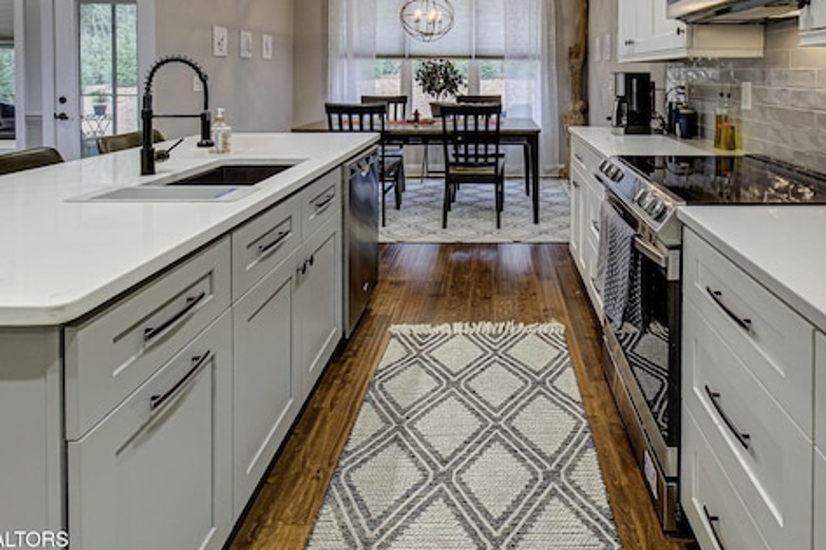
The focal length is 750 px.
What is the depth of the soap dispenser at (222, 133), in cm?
307.8
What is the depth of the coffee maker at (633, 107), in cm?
433.6
